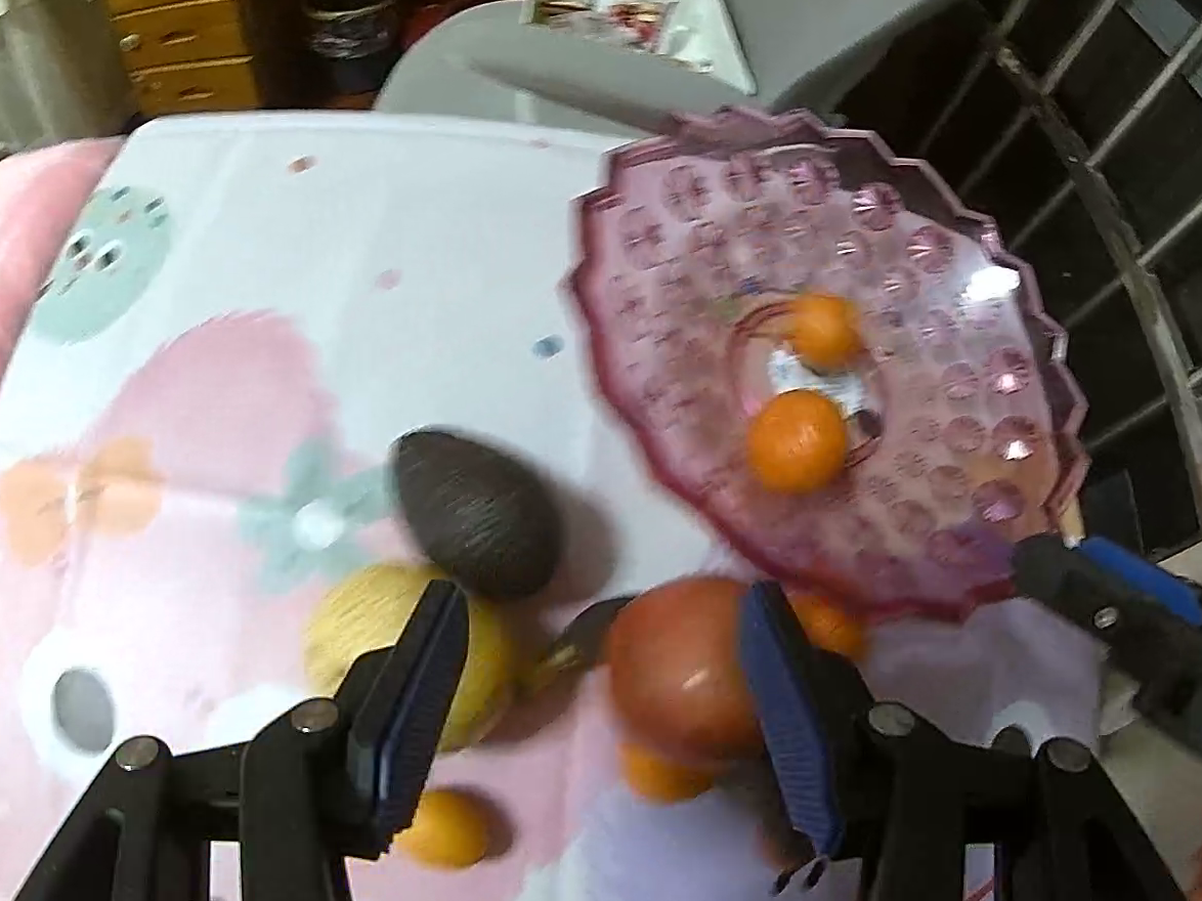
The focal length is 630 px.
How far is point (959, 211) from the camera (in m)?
0.311
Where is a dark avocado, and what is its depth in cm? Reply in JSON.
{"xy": [482, 518], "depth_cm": 21.3}
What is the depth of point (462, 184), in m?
0.337
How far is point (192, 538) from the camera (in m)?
0.237
